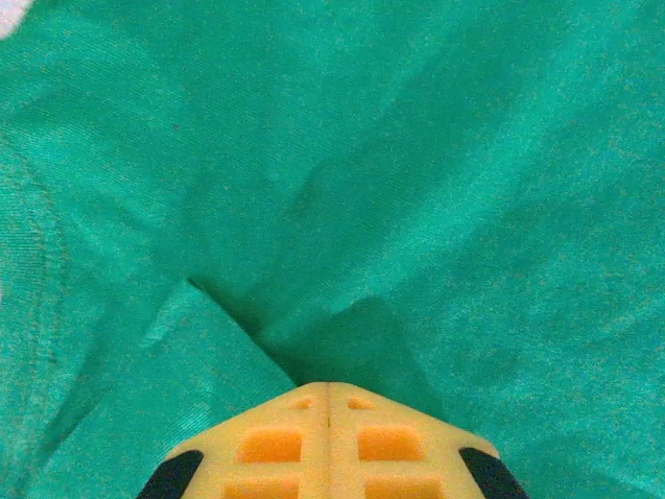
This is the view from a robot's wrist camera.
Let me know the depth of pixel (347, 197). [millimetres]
~99 mm.

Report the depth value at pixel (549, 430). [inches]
~3.9 in.

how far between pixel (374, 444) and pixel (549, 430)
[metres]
~0.055 m.

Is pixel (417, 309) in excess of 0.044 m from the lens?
Yes.

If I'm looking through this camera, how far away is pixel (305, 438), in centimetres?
~6.7 cm.

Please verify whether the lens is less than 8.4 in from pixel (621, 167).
Yes.

